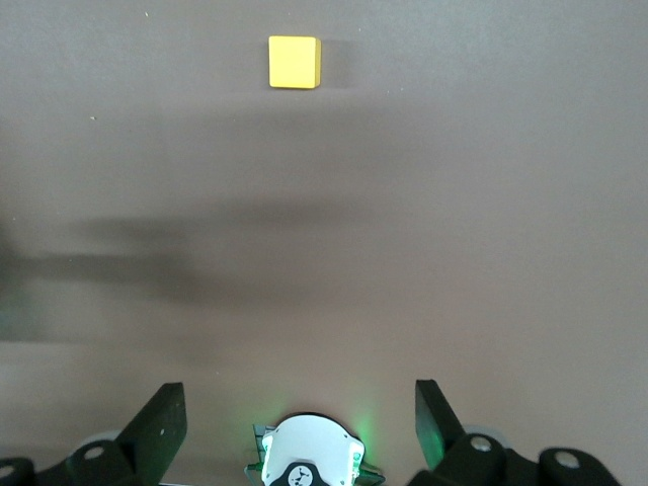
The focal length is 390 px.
- yellow block (x, y): (x=294, y=62)
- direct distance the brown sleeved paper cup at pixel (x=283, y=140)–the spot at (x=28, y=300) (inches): not in frame
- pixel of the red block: not in view
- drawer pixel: drawer not visible
- the spot at (x=158, y=306) distance from viewpoint (inches): 25.0
- true distance the spot at (x=176, y=367) to the spot at (x=363, y=321) (inches): 13.6
